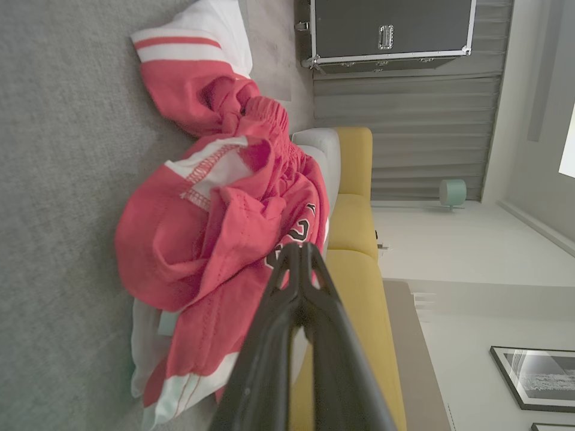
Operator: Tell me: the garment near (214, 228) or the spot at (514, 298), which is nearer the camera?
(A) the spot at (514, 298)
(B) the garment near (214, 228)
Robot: B
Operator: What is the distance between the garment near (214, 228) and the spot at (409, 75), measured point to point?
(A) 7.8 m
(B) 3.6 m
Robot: B
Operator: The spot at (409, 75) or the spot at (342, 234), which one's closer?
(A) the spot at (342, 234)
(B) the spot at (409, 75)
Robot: A
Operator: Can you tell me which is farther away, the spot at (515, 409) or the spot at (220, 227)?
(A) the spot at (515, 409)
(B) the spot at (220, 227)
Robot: A
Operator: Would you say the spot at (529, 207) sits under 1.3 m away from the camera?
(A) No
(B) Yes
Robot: A
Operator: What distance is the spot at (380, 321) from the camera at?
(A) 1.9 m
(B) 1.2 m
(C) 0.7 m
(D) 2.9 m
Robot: B
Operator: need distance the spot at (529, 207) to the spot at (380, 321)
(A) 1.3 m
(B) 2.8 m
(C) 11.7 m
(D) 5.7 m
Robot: B
